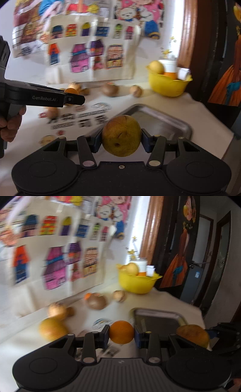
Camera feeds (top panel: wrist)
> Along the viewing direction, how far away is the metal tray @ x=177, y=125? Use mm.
around 294 mm
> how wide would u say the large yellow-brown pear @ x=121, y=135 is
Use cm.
around 4.1 cm
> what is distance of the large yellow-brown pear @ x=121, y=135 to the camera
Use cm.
around 10.5 cm
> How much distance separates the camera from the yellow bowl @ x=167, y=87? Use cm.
around 40.3 cm
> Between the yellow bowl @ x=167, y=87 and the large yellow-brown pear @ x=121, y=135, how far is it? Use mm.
around 359 mm
